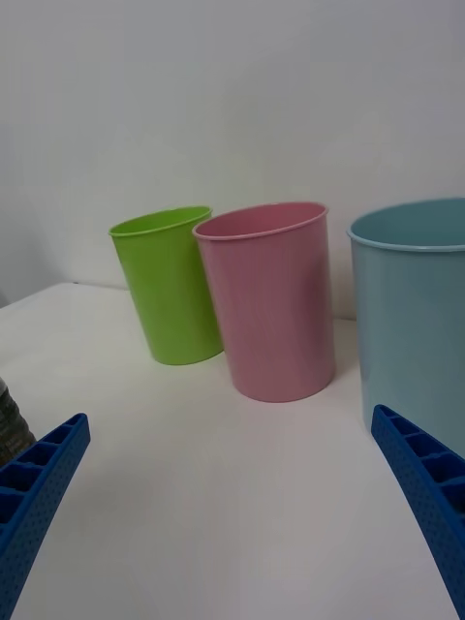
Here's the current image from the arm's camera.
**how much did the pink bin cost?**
i can't tell the price from a photo.

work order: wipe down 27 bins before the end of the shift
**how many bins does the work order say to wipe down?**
it says to wipe down 27 bins.

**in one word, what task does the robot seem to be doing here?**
sorting

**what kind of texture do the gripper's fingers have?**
they have a ribbed structure with open gaps along them.

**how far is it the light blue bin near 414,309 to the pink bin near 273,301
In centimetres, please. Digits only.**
16.0

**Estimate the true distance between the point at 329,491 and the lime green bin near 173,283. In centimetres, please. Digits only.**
33.7

